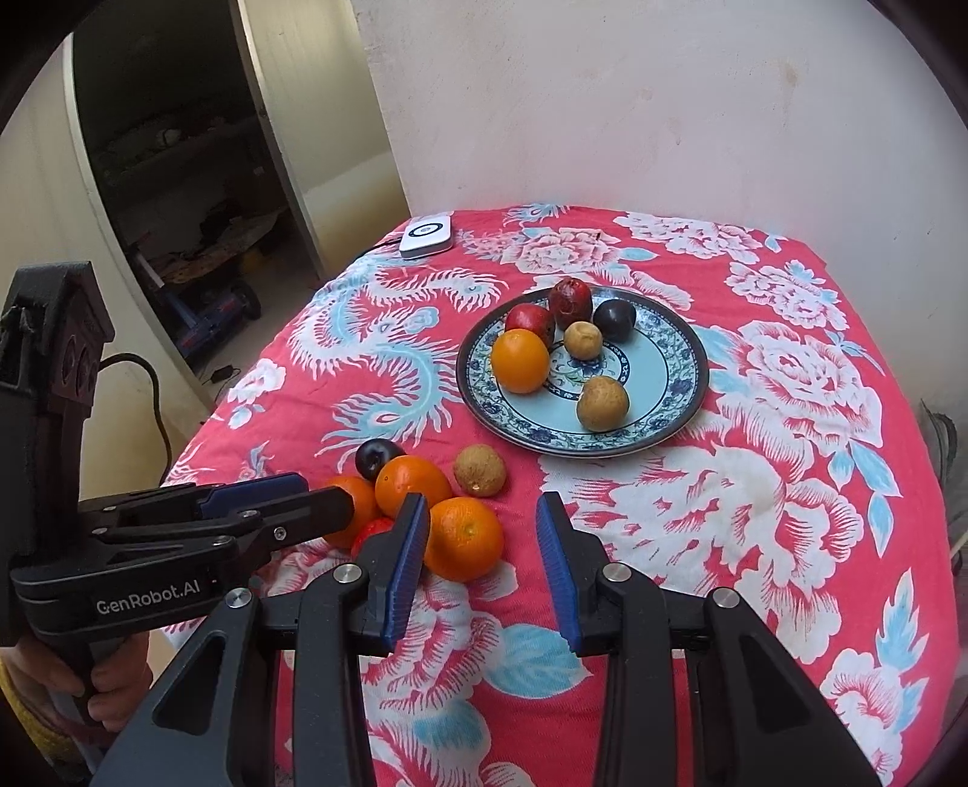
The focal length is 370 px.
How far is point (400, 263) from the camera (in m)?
0.384
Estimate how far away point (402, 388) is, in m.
0.237
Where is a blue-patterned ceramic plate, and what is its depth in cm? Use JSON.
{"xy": [663, 370], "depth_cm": 20.1}
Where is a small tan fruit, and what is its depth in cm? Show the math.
Pixel: (603, 402)
Edges: (594, 431), (612, 378)
Apparent span = √((612 − 594)² + (431 − 378)²) = 56 px
Real span ≈ 2.6 cm
Distance from the camera = focal length × real span / apparent span = 370 × 2.6 / 56 = 17.2 cm
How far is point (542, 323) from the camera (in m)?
0.212
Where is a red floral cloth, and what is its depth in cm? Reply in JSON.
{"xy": [798, 493], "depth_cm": 13.2}
